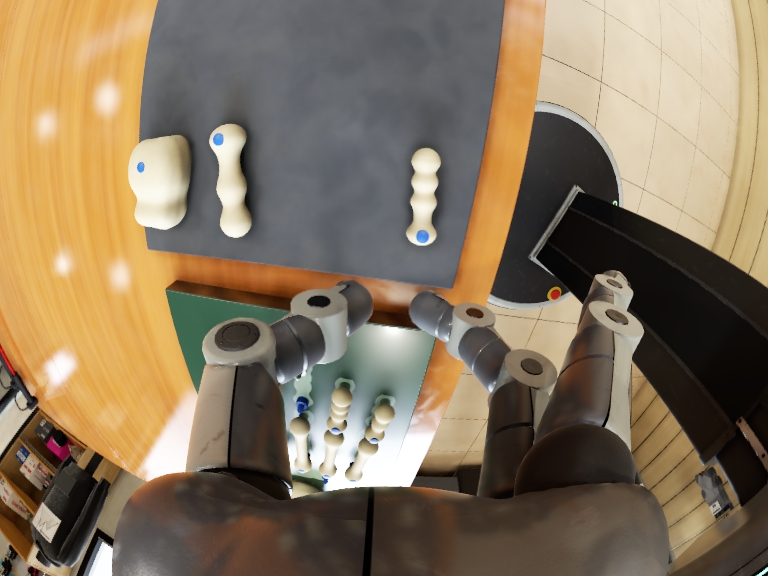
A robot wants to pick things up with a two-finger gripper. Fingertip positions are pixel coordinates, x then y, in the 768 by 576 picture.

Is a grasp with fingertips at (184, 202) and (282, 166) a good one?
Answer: No

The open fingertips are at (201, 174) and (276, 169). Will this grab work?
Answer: Yes

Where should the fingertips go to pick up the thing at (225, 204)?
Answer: [[214, 183], [261, 177]]

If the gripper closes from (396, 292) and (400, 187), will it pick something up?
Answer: No

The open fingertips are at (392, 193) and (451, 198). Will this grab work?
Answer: Yes

